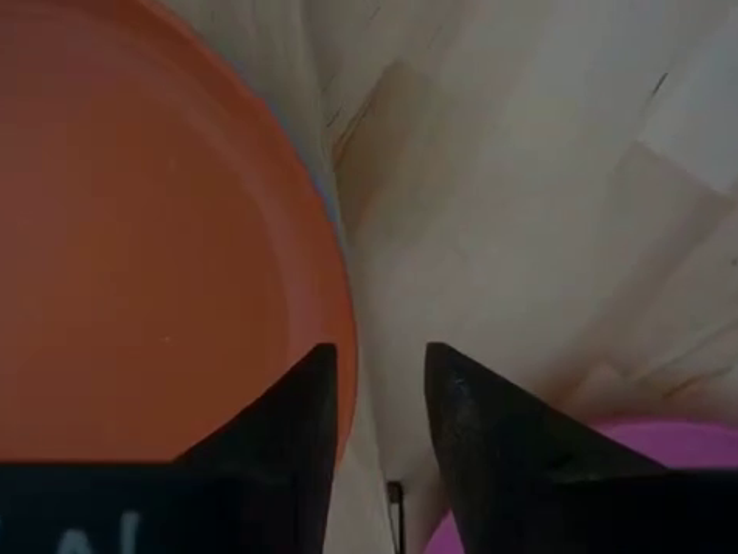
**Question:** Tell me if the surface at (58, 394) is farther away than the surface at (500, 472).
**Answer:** Yes

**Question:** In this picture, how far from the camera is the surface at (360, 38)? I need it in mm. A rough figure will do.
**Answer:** 182 mm

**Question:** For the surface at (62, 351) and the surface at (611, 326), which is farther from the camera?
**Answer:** The surface at (611, 326)

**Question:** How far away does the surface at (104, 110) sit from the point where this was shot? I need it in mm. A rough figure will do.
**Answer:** 158 mm

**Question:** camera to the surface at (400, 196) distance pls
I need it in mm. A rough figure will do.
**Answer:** 198 mm

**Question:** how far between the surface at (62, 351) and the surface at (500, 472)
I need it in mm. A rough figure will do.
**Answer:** 174 mm

